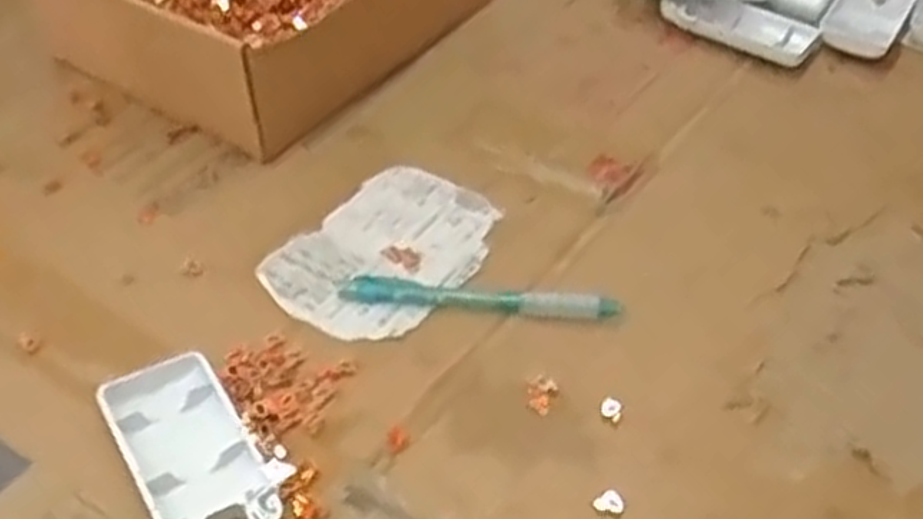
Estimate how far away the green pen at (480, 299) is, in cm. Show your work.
Edge pixels: (339, 287), (621, 310)
Physical size across the view ≈ 13.4 cm
Size in the image = √((621 − 339)² + (310 − 287)²) = 283 px
Focal length ≈ 1090 px
Distance from the camera = focal length × physical size ÷ size in the image = 1090 × 13.4 ÷ 283 = 51.6 cm
